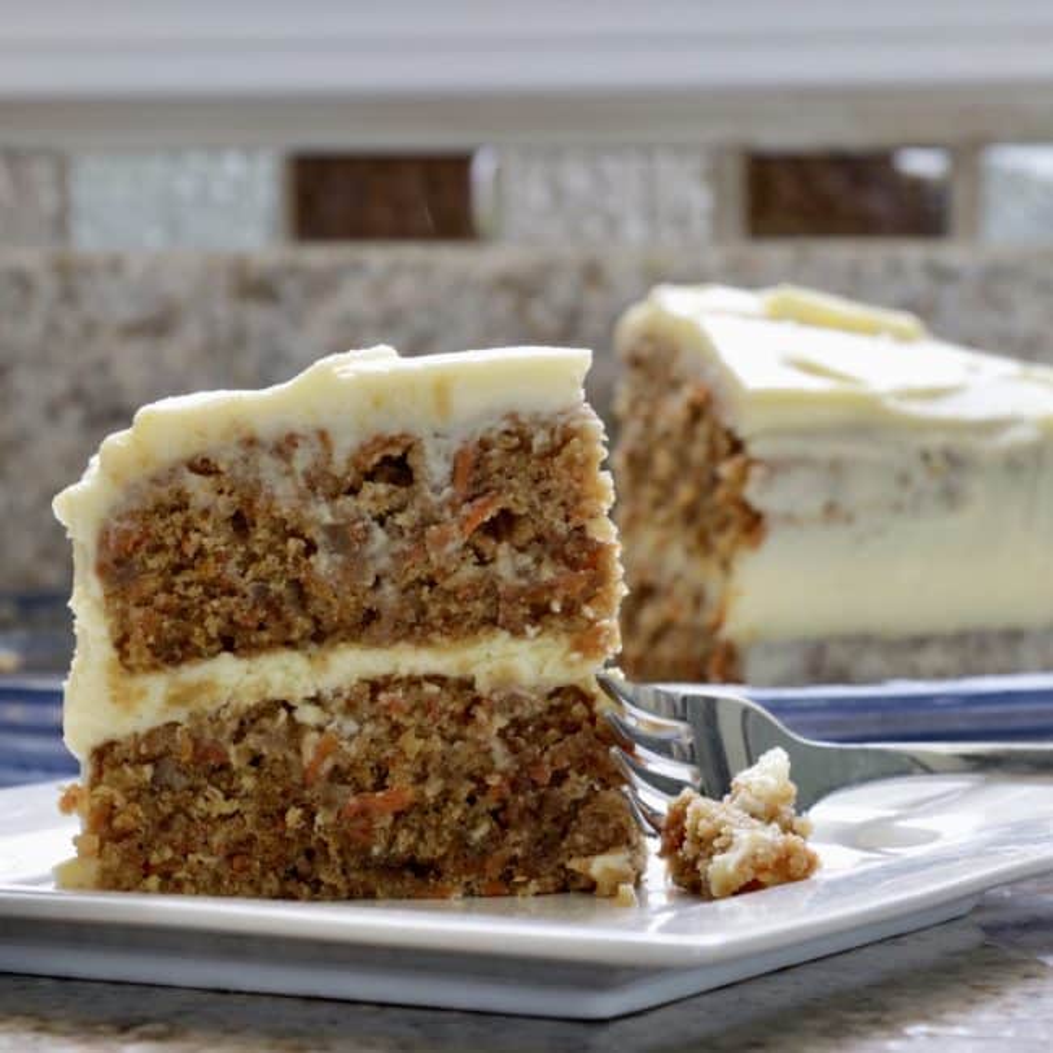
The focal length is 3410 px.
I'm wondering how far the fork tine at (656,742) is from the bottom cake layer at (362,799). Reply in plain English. Just about 2.1 inches.
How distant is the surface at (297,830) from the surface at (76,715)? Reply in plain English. ~1.7 inches
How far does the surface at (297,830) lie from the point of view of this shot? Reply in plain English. Around 23.3 inches.
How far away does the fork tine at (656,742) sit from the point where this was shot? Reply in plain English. Looks like 23.3 inches.
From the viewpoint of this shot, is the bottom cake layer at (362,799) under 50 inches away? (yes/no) yes
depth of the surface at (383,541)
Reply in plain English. 23.1 inches or so.
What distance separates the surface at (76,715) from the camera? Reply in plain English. Maybe 23.1 inches.
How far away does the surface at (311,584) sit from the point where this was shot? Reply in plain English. Approximately 23.1 inches.
